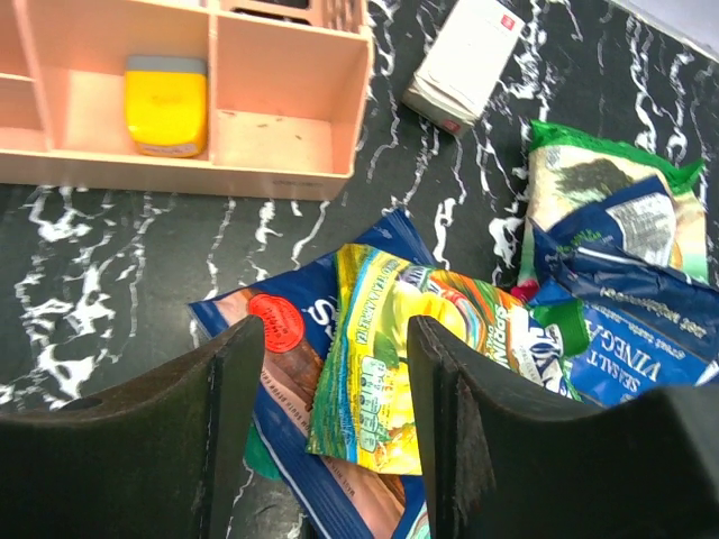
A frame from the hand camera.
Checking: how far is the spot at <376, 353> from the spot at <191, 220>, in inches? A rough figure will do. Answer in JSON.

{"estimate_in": 6}

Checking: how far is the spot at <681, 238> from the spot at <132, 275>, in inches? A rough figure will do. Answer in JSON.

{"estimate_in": 17}

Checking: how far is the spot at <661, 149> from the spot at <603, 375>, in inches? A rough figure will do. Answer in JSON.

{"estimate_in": 10}

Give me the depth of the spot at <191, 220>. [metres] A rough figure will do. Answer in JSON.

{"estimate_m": 0.28}

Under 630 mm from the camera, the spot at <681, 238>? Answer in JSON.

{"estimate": true}

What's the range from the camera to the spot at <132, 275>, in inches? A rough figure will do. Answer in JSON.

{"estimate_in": 10}

